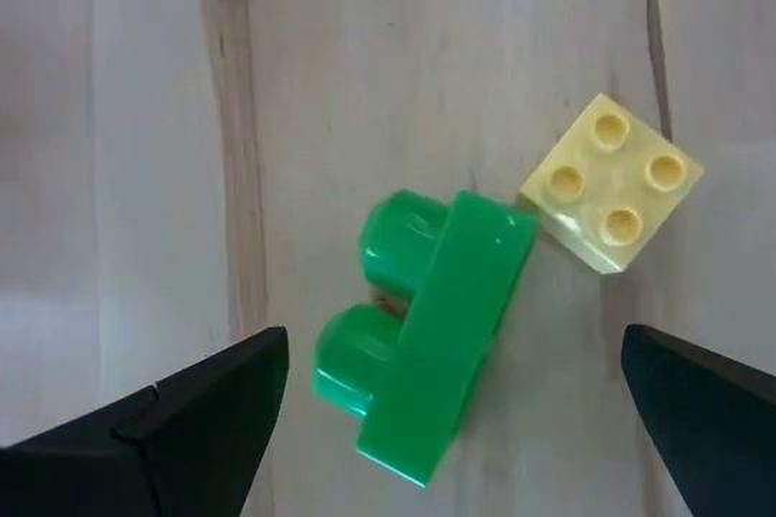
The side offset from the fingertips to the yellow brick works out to 4 cm to the right.
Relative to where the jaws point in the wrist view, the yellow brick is 4 cm up.
